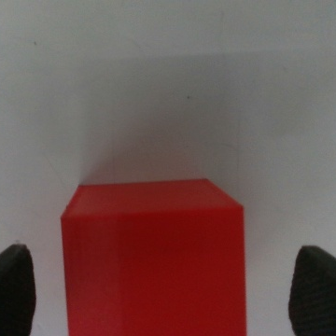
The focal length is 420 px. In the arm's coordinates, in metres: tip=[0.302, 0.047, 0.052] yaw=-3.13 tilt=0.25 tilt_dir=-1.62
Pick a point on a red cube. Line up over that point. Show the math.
Red cube: at (153, 256)
Going straight down, the gripper lands at: (163, 279)
Offset right in the image ≈ -0.003 m
Offset up in the image ≈ 0.007 m
Image right, in the arm's axes = (cos(yaw), sin(yaw)) = (cos(-3.13), sin(-3.13)) = (-1.000, -0.012)
Image up, in the arm's axes = (-sin(yaw), cos(yaw)) = (0.012, -1.000)
Move = offset right * image right + offset up * image up = -0.003 * (-1.000, -0.012) + 0.007 * (0.012, -1.000) = (0.003, -0.007) m
New position = tip + move = (0.302, 0.047) + (0.003, -0.007) = (0.305, 0.040) m
Distance to move = sqrt(0.003^2 + (-0.007)^2) = 0.008 m
Lined up to begin with (within 0.02 m)? 0.008 < 0.02, so yes
